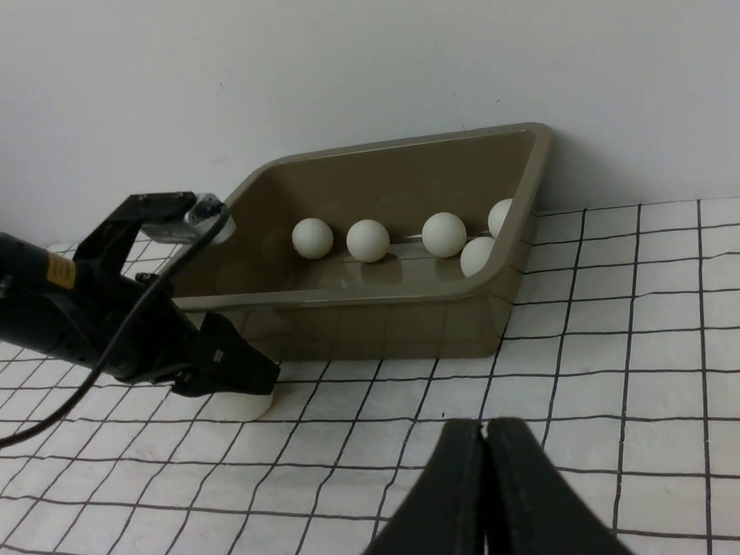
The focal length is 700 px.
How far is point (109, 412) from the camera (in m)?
0.602
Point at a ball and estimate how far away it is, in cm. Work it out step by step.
Pixel: (445, 233)
Edge pixels: (444, 212), (444, 257)
Size in pixels = 257 - 212 = 45 px
True size ≈ 4.0 cm
Distance = focal length · true size / size in pixels = 700 · 4.0 / 45 = 62.2 cm
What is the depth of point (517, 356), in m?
0.509
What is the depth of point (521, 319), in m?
0.541
